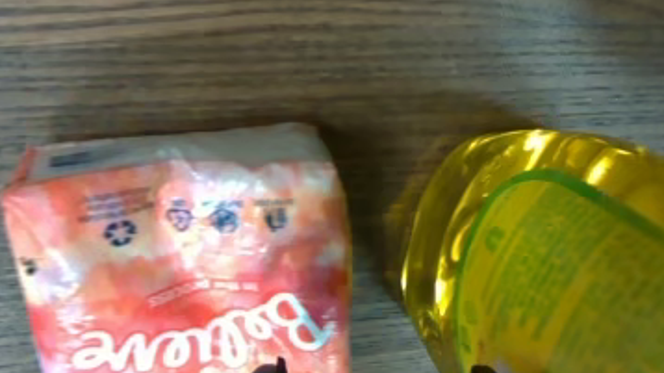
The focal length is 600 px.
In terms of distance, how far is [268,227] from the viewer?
103 mm

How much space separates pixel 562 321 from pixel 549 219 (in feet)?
0.057

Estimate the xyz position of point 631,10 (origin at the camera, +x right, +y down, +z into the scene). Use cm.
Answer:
(6.7, -3.9, 12.9)

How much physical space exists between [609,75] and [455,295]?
65mm

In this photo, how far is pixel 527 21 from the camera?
125 millimetres

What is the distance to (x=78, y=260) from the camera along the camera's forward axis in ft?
0.317

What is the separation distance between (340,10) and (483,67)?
0.110ft

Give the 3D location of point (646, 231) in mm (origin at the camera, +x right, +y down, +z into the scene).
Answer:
(43, 6, 80)

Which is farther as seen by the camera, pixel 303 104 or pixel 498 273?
pixel 303 104

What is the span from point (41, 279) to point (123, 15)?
0.157ft

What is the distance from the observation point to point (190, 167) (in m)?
0.100

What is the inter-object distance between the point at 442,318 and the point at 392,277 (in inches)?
1.00

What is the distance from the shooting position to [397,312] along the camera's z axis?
0.475 ft

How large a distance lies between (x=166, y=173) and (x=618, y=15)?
0.102 m

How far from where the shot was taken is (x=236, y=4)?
11.4 centimetres

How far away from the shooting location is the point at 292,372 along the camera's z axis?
0.112 metres

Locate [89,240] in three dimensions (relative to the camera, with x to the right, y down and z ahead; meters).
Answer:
(-0.037, 0.008, 0.097)

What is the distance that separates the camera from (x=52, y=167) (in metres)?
0.100

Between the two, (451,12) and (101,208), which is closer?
(101,208)

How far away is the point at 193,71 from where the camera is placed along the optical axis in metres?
0.116

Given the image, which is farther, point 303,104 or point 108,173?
point 303,104
